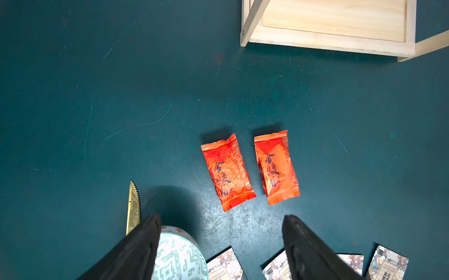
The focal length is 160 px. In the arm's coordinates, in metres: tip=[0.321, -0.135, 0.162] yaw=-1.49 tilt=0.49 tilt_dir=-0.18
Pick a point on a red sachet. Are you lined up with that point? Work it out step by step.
Red sachet: pixel (223, 158)
Going straight down, the gripper lands at: (209, 173)
Gap right in the image ≈ 0.020 m
Gap up in the image ≈ 0.020 m
Image right, in the arm's axes = (cos(yaw), sin(yaw)) = (cos(-1.49), sin(-1.49)) = (0.081, -0.997)
Image up, in the arm's axes = (-sin(yaw), cos(yaw)) = (0.997, 0.081)
Move = gap right * image right + gap up * image up = 0.020 * (0.081, -0.997) + 0.020 * (0.997, 0.081) = (0.022, -0.018) m
New position = tip + move = (0.321, -0.135) + (0.022, -0.018) = (0.343, -0.153) m
Distance to move = sqrt(0.022^2 + (-0.018)^2) = 0.028 m
Lined up (within 0.02 m)? 0.028 >= 0.02, so no
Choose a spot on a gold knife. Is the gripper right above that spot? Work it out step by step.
Gold knife: pixel (133, 197)
Going straight down, the gripper lands at: (209, 173)
Gap right in the image ≈ -0.111 m
Gap up in the image ≈ -0.035 m
Image right, in the arm's axes = (cos(yaw), sin(yaw)) = (cos(-1.49), sin(-1.49)) = (0.081, -0.997)
Image up, in the arm's axes = (-sin(yaw), cos(yaw)) = (0.997, 0.081)
Move = gap right * image right + gap up * image up = -0.111 * (0.081, -0.997) + (-0.035) * (0.997, 0.081) = (-0.044, 0.108) m
New position = tip + move = (0.321, -0.135) + (-0.044, 0.108) = (0.277, -0.027) m
Distance to move = sqrt((-0.044)^2 + 0.108^2) = 0.117 m
Lined up (within 0.02 m)? 0.117 >= 0.02, so no
